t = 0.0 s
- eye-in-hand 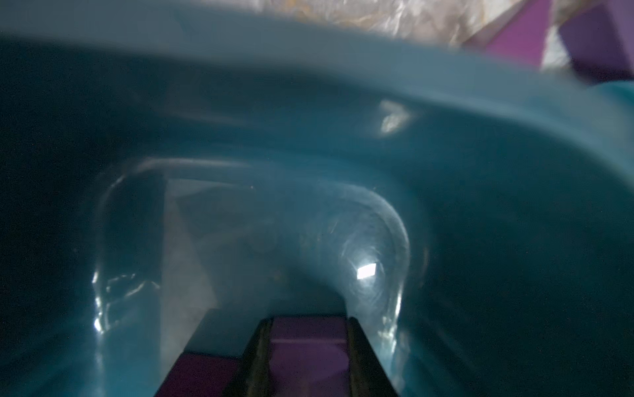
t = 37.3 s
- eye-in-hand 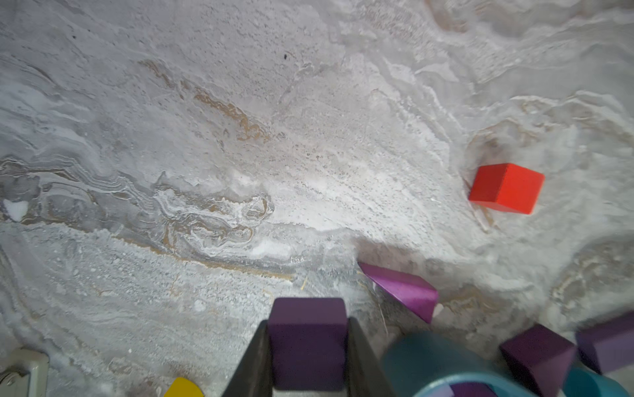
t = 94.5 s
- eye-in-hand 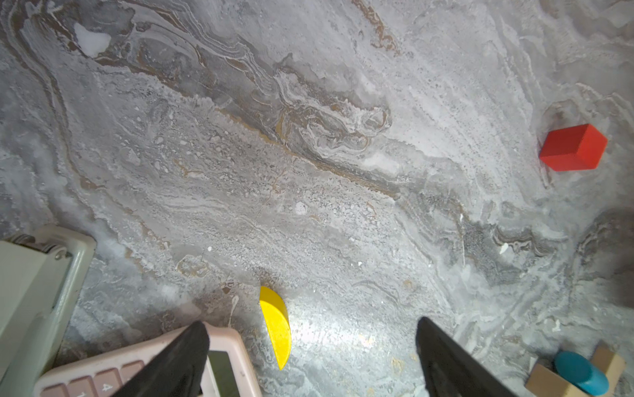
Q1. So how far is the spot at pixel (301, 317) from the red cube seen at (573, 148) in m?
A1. Approximately 0.286 metres.

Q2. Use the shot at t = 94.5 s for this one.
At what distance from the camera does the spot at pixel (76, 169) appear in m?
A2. Approximately 0.150 metres.

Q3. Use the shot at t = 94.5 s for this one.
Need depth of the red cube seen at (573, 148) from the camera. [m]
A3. Approximately 0.205 metres.

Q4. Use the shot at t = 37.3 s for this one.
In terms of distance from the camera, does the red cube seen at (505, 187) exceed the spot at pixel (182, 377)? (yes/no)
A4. No.

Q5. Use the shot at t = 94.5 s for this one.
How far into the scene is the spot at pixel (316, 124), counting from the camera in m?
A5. Approximately 0.181 metres.

